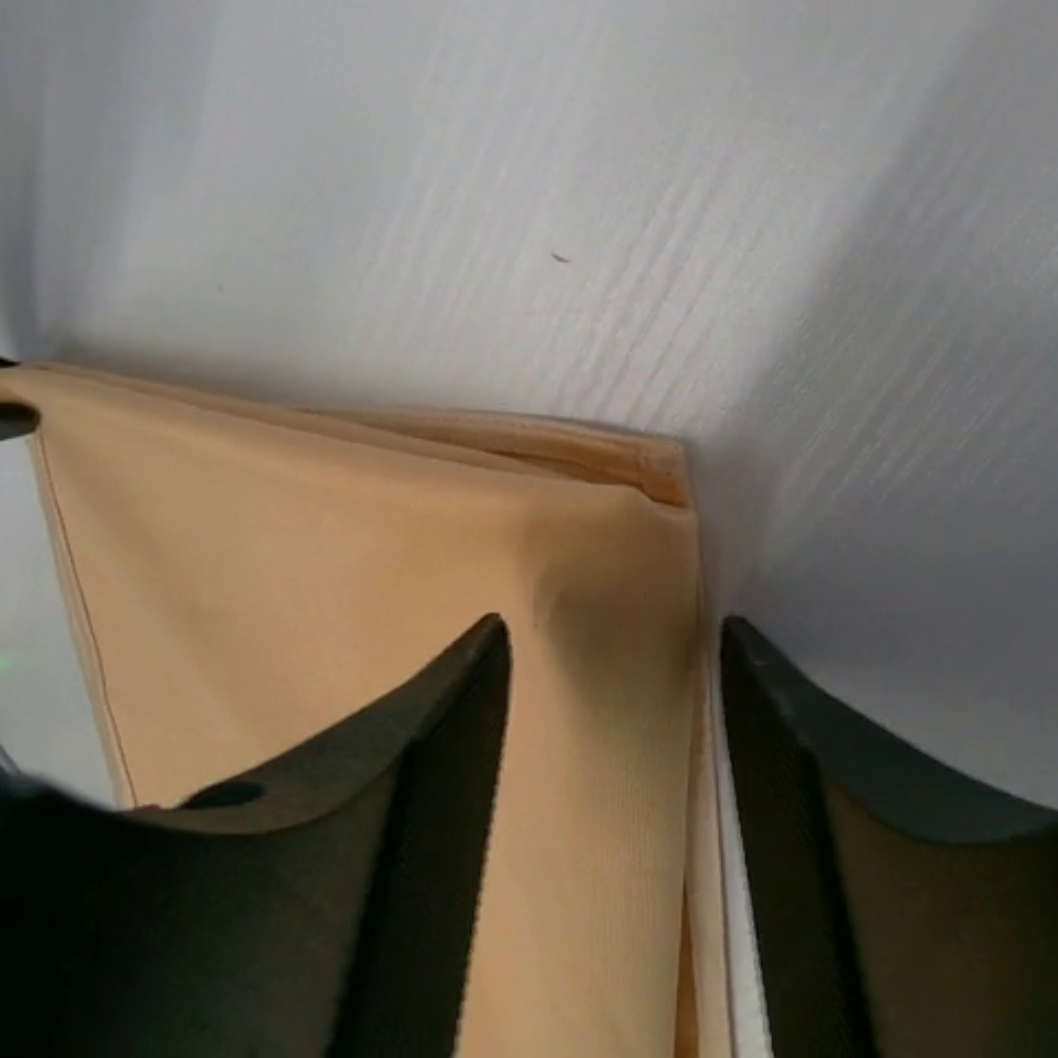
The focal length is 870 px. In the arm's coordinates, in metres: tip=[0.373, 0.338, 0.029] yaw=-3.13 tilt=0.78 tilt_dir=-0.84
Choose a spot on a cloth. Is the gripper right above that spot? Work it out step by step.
Cloth: pixel (358, 574)
Going straight down, the gripper lands at: (609, 632)
Offset right in the picture ≈ -0.068 m
Offset up in the picture ≈ -0.005 m, after correcting for the viewing angle (in raw pixels, the point is above the landing spot)
Picture right, in the arm's axes = (cos(yaw), sin(yaw)) = (cos(-3.13), sin(-3.13)) = (-1.000, -0.012)
Picture up, in the arm's axes = (-sin(yaw), cos(yaw)) = (0.012, -1.000)
Move = offset right × picture right + offset up × picture up = -0.068 × (-1.000, -0.012) + (-0.005) × (0.012, -1.000) = (0.068, 0.006) m
Target = tip + move = (0.373, 0.338) + (0.068, 0.006) = (0.441, 0.344) m
Distance to move = √(0.068² + 0.006²) = 0.068 m
Lined up (within 0.02 m)? 0.068 ≥ 0.02, so no
